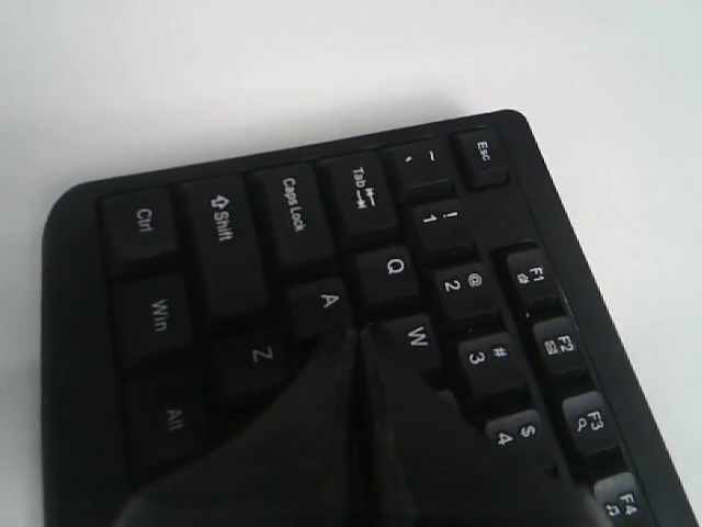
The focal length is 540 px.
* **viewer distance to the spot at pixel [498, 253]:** 14.7 centimeters
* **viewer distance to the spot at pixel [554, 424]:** 13.3 centimeters
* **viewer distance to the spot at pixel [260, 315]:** 13.2 centimeters
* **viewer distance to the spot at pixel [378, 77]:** 19.0 centimeters
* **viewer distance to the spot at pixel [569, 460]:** 13.0 centimeters
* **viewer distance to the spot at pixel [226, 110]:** 17.6 centimeters
